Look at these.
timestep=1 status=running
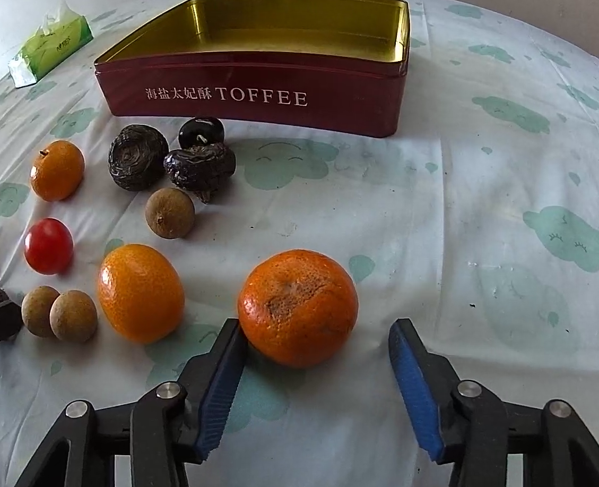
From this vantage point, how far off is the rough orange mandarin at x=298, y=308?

10.0 centimetres

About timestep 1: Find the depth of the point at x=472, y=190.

16.3 centimetres

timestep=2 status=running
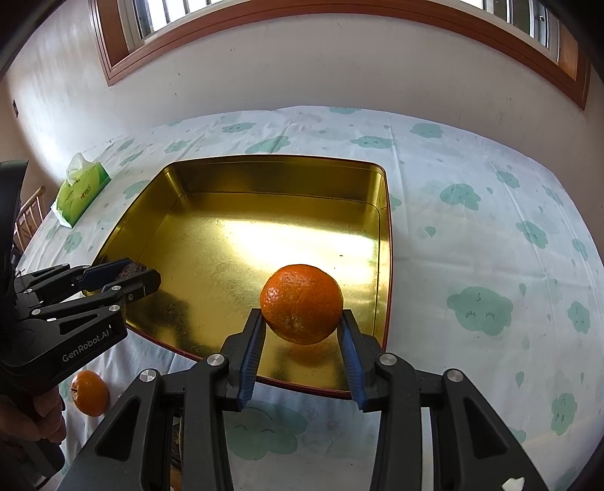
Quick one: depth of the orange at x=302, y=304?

10.3 centimetres

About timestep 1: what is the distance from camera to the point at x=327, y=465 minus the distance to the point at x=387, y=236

-5.2 centimetres

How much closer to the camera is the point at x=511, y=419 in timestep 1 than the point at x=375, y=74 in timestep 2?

31.9 centimetres

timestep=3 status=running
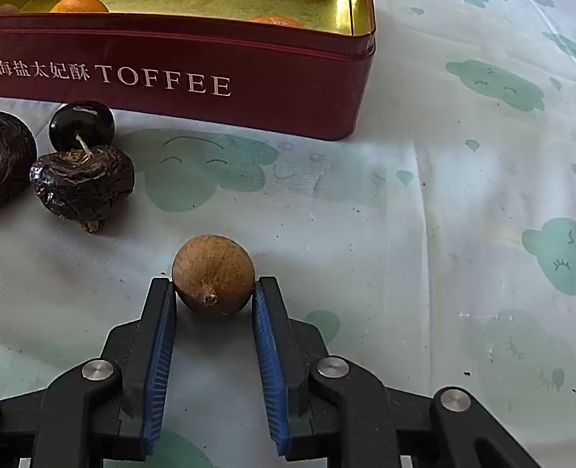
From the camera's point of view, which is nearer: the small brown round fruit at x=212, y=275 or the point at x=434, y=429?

the point at x=434, y=429

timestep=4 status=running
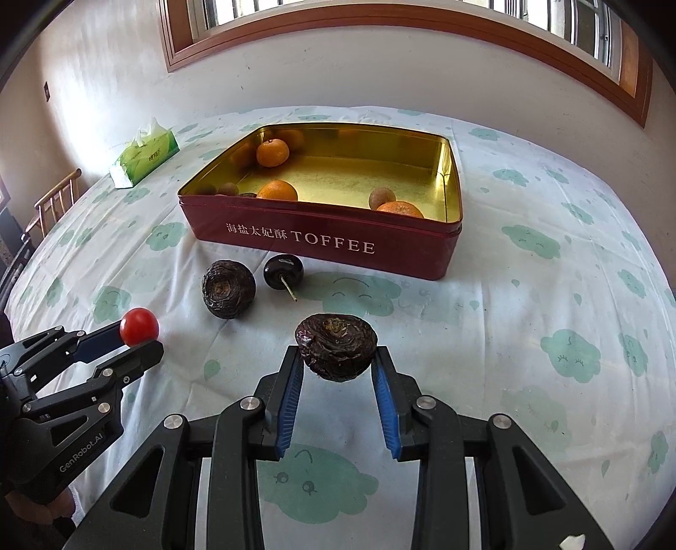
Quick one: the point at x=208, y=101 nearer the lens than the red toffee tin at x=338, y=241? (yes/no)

no

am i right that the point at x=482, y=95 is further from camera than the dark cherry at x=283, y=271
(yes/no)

yes

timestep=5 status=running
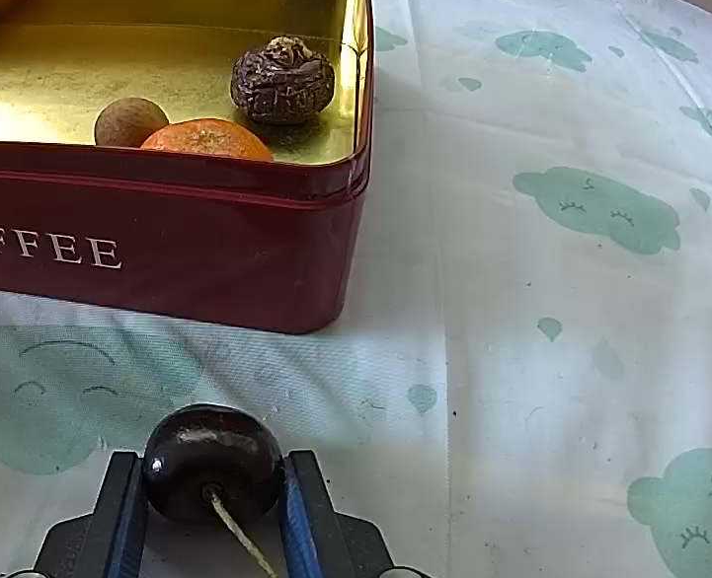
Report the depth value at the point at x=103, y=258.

13.8 centimetres

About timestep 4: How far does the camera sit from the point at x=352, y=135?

27.4 centimetres

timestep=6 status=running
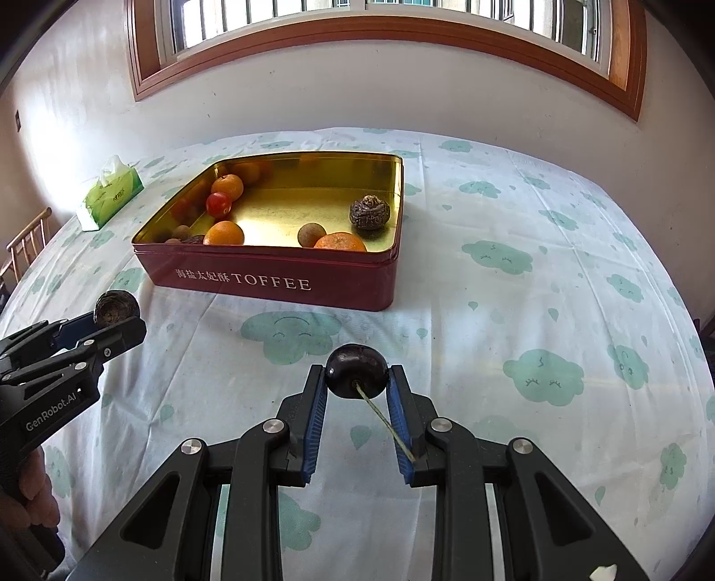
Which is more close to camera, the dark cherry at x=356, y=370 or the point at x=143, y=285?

the dark cherry at x=356, y=370

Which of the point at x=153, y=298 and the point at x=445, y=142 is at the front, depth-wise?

the point at x=153, y=298

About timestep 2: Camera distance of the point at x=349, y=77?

40.7 centimetres

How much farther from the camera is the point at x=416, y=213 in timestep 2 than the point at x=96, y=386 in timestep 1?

9.7 centimetres

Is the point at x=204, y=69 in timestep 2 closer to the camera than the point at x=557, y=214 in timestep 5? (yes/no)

no

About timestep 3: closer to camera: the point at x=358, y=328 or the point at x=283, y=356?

the point at x=283, y=356

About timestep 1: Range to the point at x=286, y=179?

17.2 centimetres

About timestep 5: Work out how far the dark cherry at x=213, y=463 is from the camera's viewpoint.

10.7 centimetres

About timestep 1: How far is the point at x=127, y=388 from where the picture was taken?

11.4 centimetres

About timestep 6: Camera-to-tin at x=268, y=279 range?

18.3 centimetres

